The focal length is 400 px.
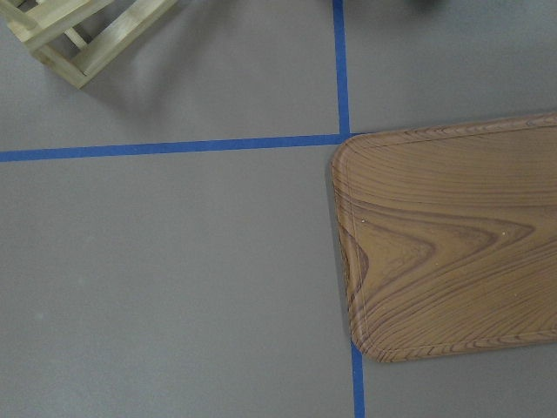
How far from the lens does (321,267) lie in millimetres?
391

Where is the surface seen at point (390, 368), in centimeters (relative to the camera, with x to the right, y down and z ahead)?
(10.7, 15.1, 39.0)

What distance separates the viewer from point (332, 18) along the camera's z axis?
0.394 metres

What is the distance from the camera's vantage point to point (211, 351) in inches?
15.35

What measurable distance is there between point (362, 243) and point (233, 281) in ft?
0.421

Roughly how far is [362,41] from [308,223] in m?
0.185

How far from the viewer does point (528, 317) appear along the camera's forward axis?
0.379 metres

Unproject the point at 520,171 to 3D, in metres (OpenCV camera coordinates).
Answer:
(0.228, -0.037, 0.381)

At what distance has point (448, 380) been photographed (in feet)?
1.277

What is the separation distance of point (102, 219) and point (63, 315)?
9.9 centimetres

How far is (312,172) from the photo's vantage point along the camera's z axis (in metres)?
0.392

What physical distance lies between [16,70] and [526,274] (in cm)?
52.6

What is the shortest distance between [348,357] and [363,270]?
0.284 ft

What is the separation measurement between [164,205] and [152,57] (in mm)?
144

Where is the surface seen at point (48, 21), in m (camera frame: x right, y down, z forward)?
(-0.171, -0.141, 0.299)

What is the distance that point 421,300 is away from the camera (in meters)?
0.379

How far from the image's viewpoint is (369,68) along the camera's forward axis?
15.50 inches

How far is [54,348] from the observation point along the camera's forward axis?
389 millimetres
